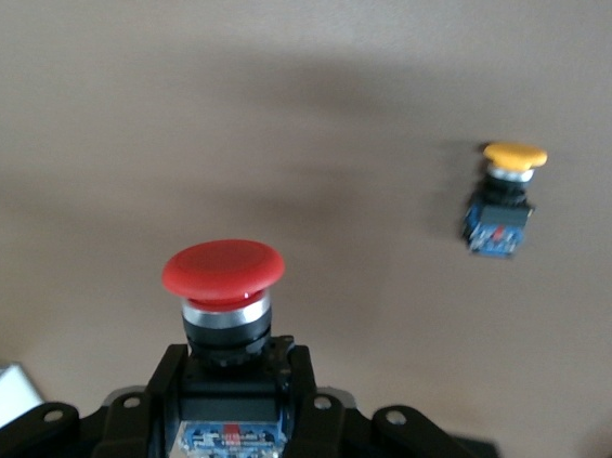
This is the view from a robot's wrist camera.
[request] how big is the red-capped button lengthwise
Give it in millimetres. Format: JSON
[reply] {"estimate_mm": 37}
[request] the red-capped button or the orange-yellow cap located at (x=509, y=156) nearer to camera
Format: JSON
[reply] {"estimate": "red-capped button"}
